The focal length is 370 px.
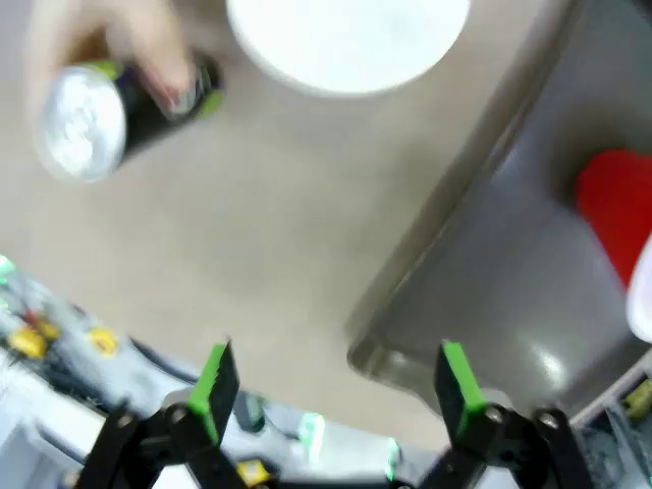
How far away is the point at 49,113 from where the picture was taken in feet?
0.41

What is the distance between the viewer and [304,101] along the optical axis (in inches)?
8.75

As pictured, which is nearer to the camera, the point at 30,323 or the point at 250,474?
the point at 30,323

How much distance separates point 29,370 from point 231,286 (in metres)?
0.79

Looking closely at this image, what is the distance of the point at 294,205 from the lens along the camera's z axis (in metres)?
0.26

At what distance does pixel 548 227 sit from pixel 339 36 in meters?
0.20

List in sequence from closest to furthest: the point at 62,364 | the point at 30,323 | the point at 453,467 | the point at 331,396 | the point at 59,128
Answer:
the point at 453,467
the point at 59,128
the point at 331,396
the point at 30,323
the point at 62,364

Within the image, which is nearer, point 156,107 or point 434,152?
point 156,107

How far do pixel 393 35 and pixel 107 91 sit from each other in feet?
0.43

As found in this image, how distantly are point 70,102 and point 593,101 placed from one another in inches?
11.69

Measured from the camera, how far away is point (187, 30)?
203mm

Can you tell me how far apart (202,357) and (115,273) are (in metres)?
0.12

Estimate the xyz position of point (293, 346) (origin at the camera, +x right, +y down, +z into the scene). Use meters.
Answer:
(-0.031, 0.088, 0.337)

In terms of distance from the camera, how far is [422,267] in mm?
271

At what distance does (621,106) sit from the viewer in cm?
18.2

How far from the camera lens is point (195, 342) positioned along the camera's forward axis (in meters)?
0.35

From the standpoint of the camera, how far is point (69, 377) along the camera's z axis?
0.64 meters

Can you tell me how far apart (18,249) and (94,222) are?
0.15 meters

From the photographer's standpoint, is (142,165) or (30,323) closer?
(142,165)

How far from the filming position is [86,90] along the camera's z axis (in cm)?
11.8

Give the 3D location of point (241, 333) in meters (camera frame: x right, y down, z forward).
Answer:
(-0.080, 0.076, 0.337)

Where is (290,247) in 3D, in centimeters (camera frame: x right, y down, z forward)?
(-2.7, -0.4, 28.1)

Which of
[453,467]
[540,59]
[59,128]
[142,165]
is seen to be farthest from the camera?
[142,165]
